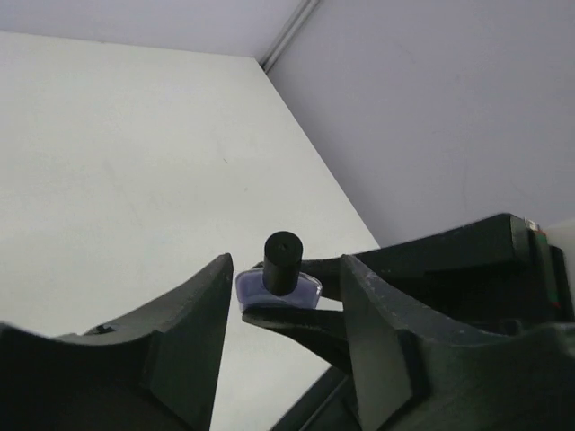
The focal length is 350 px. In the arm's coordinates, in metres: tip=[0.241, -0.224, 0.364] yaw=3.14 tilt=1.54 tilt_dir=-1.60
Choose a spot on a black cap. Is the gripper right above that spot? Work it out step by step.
Black cap: pixel (284, 247)
Where the gripper would land: (260, 280)
Gap right in the image ≈ -0.011 m (measured parallel to the ground, though from here the point appears right of the landing spot)
Gap up in the image ≈ -0.005 m (measured parallel to the ground, though from here the point appears above the landing spot)
Image right, in the arm's axes = (cos(yaw), sin(yaw)) = (cos(3.14), sin(3.14)) = (-1.000, 0.002)
Image up, in the arm's axes = (-sin(yaw), cos(yaw)) = (-0.002, -1.000)
Move = gap right × image right + gap up × image up = -0.011 × (-1.000, 0.002) + (-0.005) × (-0.002, -1.000) = (0.011, 0.005) m
New position = tip + move = (0.241, -0.224) + (0.011, 0.005) = (0.252, -0.219) m
Distance to move = √(0.011² + 0.005²) = 0.012 m
Lined up (within 0.02 m)? 0.012 < 0.02, so yes
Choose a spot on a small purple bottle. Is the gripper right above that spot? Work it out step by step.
Small purple bottle: pixel (276, 285)
Where the gripper would land: (260, 280)
Gap right in the image ≈ 0.000 m
Gap up in the image ≈ -0.008 m
Image right, in the arm's axes = (cos(yaw), sin(yaw)) = (cos(3.14), sin(3.14)) = (-1.000, 0.002)
Image up, in the arm's axes = (-sin(yaw), cos(yaw)) = (-0.002, -1.000)
Move = gap right × image right + gap up × image up = 0.000 × (-1.000, 0.002) + (-0.008) × (-0.002, -1.000) = (0.000, 0.008) m
New position = tip + move = (0.241, -0.224) + (0.000, 0.008) = (0.241, -0.216) m
Distance to move = √(0.000² + 0.008²) = 0.008 m
Lined up (within 0.02 m)? 0.008 < 0.02, so yes
